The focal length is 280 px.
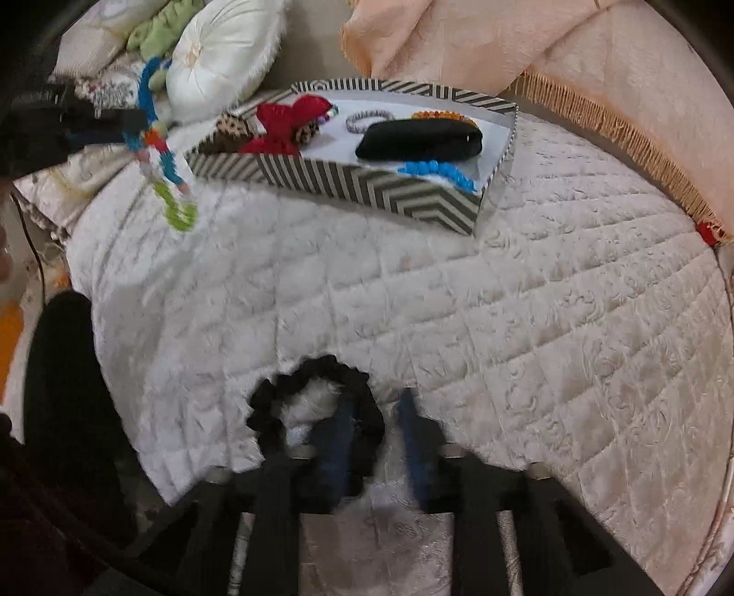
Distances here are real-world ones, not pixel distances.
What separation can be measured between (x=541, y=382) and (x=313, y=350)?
0.392ft

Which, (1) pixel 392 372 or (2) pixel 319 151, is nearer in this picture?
(1) pixel 392 372

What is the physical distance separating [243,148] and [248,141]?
0.165 feet

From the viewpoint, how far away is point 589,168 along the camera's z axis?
0.210m

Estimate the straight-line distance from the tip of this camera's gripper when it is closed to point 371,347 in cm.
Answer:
2.8

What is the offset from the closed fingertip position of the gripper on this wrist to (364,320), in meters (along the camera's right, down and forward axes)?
(-0.003, -0.039, 0.020)

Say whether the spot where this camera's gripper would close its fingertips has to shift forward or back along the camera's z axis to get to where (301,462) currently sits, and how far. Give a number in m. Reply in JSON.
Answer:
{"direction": "back", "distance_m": 0.056}

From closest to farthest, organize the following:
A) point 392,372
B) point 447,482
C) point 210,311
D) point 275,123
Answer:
point 447,482 < point 392,372 < point 210,311 < point 275,123

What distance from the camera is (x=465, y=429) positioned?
0.118 meters

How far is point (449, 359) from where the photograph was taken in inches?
5.30

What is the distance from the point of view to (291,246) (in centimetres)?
18.2

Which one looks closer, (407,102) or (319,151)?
(319,151)

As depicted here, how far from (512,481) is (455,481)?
0.056 ft

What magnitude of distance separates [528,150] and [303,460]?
333 millimetres

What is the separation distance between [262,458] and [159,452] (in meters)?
0.076

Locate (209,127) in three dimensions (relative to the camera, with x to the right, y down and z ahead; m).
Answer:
(-0.303, -0.377, 0.376)

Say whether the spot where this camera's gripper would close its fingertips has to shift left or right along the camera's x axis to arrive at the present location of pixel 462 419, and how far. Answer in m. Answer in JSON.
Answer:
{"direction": "right", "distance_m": 0.041}

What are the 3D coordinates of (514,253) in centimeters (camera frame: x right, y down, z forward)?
(9.5, -4.7, 16.3)

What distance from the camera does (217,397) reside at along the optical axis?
0.444ft

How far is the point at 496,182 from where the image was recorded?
0.654 feet

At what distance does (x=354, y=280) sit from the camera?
162 millimetres

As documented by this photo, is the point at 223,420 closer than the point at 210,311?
Yes

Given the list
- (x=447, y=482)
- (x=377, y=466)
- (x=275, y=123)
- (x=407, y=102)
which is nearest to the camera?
(x=447, y=482)

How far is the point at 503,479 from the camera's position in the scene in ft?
0.214

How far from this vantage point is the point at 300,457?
7.6 centimetres

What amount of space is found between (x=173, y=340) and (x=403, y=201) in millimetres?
179

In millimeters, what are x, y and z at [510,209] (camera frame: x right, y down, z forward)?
(107, -88, 183)
